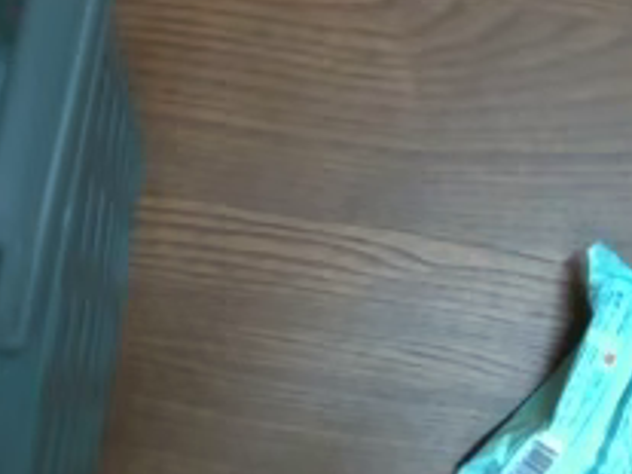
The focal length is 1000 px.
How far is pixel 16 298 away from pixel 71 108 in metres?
0.038

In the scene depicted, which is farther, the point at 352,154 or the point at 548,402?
the point at 352,154

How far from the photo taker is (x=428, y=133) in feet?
1.588

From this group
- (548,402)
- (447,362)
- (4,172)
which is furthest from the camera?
(447,362)

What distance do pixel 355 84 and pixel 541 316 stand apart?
145mm

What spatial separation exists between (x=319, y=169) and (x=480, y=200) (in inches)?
3.13

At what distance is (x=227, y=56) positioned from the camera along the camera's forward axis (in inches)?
19.34

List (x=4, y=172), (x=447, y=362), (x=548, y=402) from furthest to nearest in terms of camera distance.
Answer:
(x=447, y=362), (x=548, y=402), (x=4, y=172)

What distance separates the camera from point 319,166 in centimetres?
48.2

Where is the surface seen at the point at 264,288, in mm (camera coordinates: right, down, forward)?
(-23, 25, 473)

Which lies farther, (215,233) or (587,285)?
(215,233)

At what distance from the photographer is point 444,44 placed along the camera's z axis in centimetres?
49.1

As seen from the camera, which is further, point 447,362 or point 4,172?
point 447,362

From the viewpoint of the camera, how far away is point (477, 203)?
1.567 feet

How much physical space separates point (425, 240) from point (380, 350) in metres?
0.057

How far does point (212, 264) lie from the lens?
0.475 m

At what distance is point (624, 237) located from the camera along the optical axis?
1.555 ft

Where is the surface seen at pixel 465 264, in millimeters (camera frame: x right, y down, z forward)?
(73, 13, 473)

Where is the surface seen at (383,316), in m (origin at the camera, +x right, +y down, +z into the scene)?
(0.033, 0.038, 0.470)

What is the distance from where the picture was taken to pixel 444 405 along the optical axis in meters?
0.462

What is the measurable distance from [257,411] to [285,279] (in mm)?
62

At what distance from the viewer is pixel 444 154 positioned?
482 mm

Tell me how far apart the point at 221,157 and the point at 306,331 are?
9.3 cm
